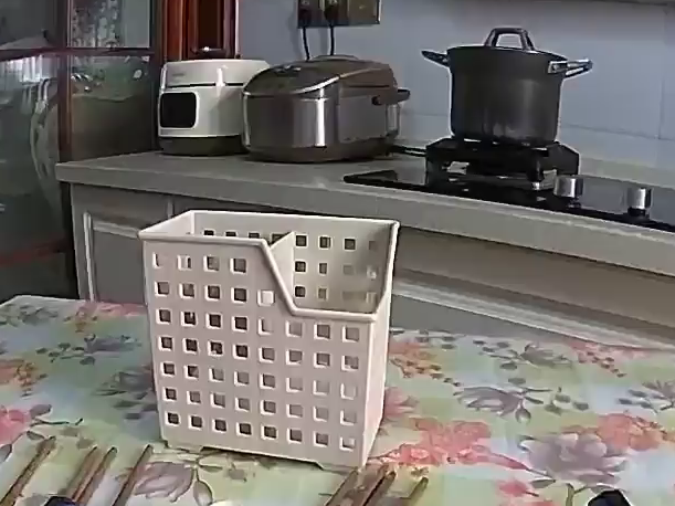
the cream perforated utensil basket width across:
6 in
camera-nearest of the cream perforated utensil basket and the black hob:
the cream perforated utensil basket
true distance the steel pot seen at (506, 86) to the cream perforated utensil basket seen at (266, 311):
31 in
